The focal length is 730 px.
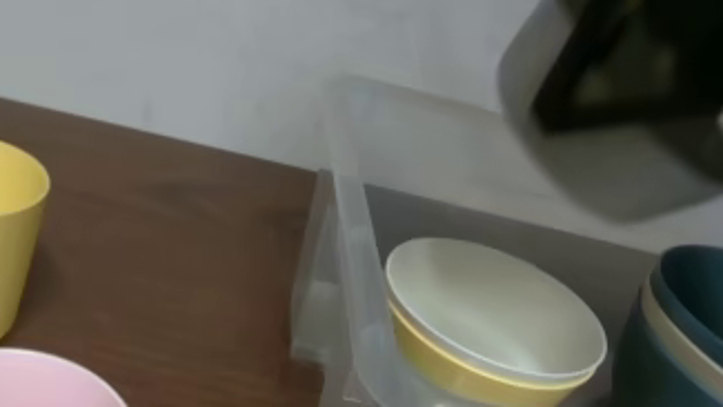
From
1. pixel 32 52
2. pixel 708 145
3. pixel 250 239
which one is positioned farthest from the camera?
pixel 32 52

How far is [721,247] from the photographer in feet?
1.478

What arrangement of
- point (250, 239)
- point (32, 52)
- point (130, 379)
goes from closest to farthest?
point (130, 379), point (250, 239), point (32, 52)

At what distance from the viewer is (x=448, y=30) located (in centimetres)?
58.2

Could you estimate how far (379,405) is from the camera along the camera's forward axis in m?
0.182

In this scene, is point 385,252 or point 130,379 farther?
point 385,252

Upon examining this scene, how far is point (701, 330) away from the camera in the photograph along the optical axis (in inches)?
13.96

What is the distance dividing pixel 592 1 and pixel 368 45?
33.2 cm

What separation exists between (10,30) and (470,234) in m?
0.383

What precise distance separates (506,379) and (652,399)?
8.7cm

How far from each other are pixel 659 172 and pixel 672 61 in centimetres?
5.9

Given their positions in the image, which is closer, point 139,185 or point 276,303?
point 276,303

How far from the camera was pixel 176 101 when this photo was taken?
0.585 meters

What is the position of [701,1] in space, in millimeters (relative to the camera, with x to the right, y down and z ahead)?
(95, -56, 222)

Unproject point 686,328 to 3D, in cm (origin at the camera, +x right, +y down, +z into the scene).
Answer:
(15.3, 6.0, 35.9)

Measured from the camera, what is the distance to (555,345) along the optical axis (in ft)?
1.314

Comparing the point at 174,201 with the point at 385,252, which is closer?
the point at 385,252

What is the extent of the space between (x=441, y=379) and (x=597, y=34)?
16.7 cm

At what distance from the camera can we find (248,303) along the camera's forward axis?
428 millimetres

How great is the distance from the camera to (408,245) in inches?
16.84

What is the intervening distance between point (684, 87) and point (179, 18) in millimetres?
410

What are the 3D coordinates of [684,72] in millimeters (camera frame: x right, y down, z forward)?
(97, -39, 238)

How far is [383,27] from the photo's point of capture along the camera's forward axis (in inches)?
22.66
